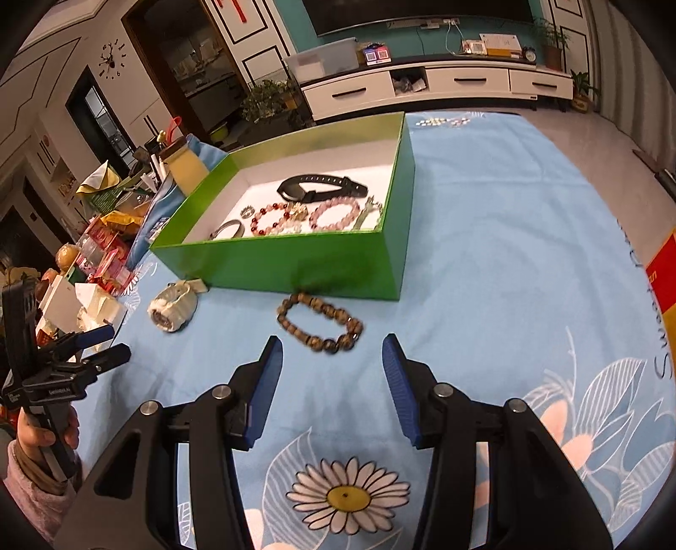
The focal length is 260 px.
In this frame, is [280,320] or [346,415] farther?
[280,320]

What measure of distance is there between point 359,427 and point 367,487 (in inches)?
1.66

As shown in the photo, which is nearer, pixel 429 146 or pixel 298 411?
pixel 298 411

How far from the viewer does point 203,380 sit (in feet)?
0.677

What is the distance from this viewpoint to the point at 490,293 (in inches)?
6.78

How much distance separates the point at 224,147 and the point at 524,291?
3044 mm

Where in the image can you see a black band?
(321, 186)

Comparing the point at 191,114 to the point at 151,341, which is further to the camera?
the point at 191,114

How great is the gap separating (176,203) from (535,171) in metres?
0.620

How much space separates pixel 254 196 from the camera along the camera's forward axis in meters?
0.386

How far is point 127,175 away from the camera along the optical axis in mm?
2693

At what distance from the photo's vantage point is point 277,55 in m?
1.449

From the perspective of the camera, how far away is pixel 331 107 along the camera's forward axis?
5.090 feet

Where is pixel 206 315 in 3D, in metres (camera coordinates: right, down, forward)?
(-0.139, 0.043, 0.257)

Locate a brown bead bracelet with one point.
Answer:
(320,321)

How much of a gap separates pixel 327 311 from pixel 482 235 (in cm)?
15.4

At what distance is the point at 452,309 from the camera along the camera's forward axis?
17.6 cm

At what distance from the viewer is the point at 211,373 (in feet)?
0.683

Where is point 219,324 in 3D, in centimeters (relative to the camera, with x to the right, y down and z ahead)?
(-11.6, 5.0, 24.2)
